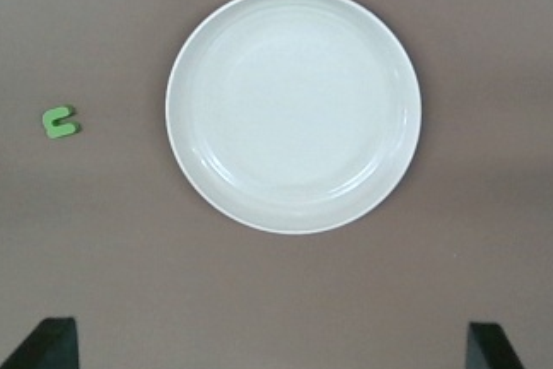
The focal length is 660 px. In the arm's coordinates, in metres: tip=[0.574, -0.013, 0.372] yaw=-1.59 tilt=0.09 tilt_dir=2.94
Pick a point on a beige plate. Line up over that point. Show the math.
Beige plate: pixel (292, 110)
Spot straight below the gripper: (310, 79)
Error right in the image ≈ -0.015 m
Error up in the image ≈ -0.025 m
Image right, in the arm's axes = (cos(yaw), sin(yaw)) = (cos(-1.59), sin(-1.59)) = (-0.019, -1.000)
Image up, in the arm's axes = (-sin(yaw), cos(yaw)) = (1.000, -0.019)
Move = error right · image right + error up · image up = -0.015 · (-0.019, -1.000) + (-0.025) · (1.000, -0.019) = (-0.025, 0.015) m
Target = tip + move = (0.574, -0.013) + (-0.025, 0.015) = (0.549, 0.002) m
Length of the move = √((-0.025)² + 0.015²) = 0.029 m
Lined up to begin with (within 0.02 m)? 0.029 ≥ 0.02, so no
